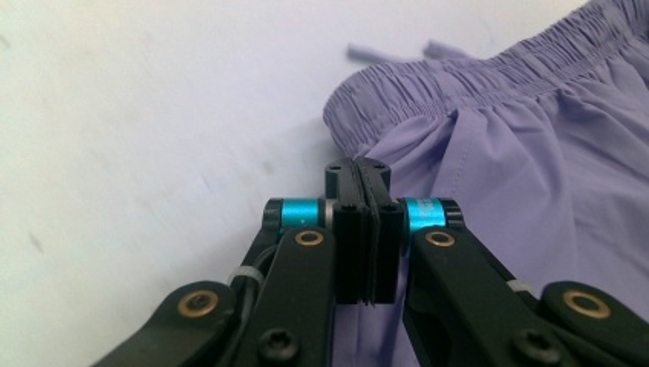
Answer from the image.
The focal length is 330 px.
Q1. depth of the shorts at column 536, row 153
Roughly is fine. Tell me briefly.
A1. 178 mm from the camera.

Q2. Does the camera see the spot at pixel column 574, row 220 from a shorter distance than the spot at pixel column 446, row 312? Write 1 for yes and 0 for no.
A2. 0

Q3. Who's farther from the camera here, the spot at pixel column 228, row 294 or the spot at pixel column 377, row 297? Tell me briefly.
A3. That's the spot at pixel column 377, row 297.

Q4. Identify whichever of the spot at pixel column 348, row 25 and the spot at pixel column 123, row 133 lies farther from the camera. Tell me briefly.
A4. The spot at pixel column 348, row 25, it's more distant.

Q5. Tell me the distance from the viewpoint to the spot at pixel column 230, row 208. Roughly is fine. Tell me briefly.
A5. That's 144 mm.

